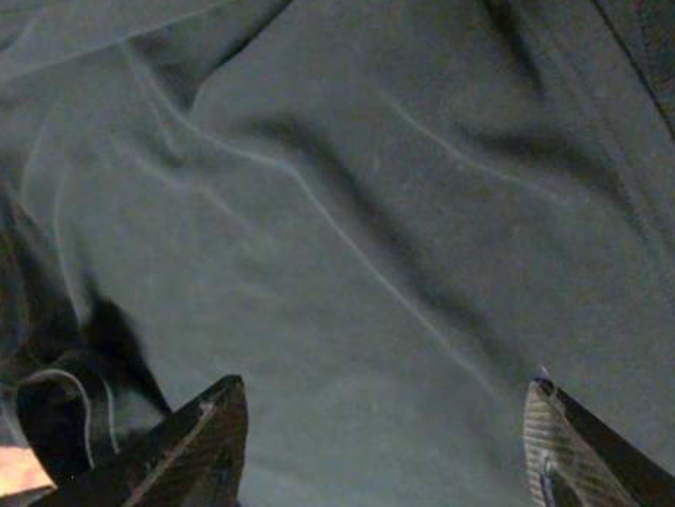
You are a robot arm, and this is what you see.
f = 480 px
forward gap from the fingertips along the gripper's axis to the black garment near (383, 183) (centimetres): 11.9
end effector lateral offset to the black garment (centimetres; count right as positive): -0.2
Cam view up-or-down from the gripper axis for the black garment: up
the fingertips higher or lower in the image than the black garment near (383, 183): lower
